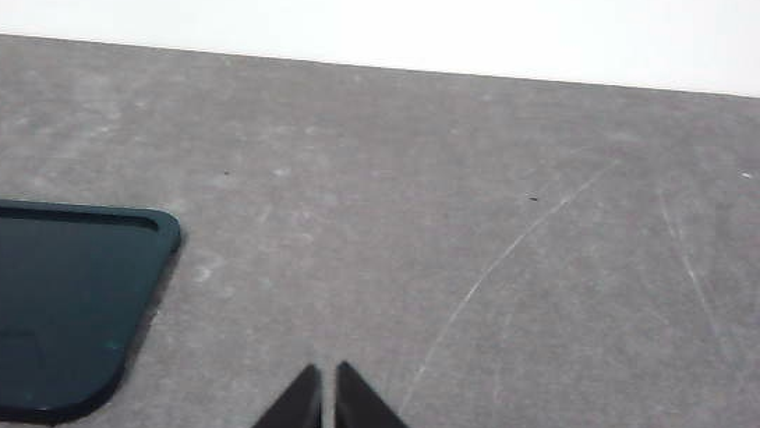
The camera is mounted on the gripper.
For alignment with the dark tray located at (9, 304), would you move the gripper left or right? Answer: The answer is left.
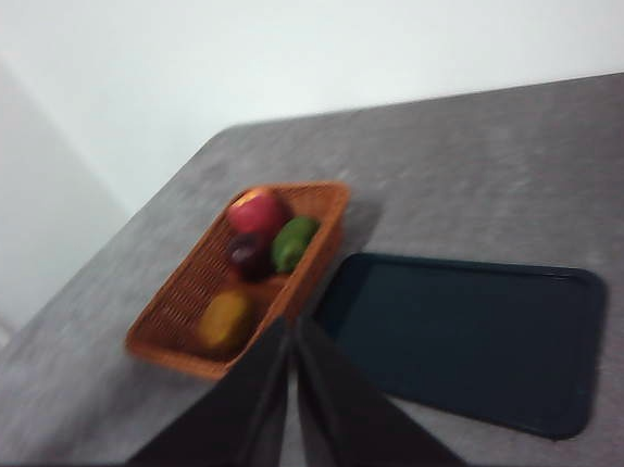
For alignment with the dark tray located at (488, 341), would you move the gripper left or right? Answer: The answer is right.
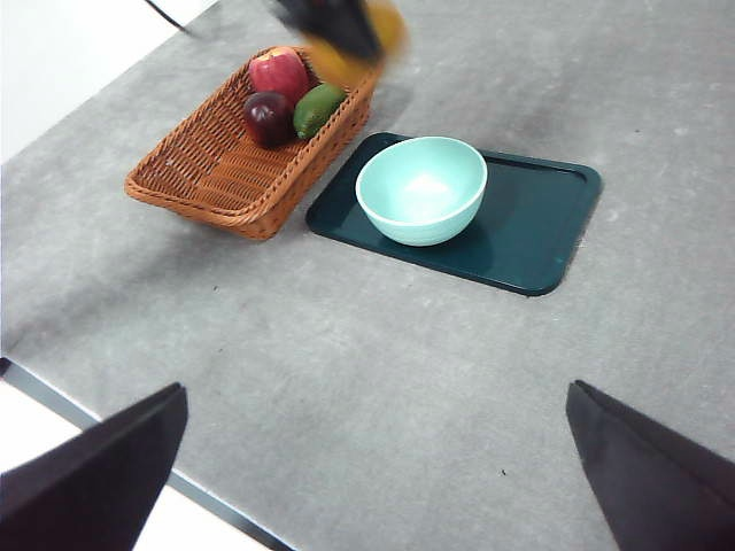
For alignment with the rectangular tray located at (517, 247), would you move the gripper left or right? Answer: The answer is right.
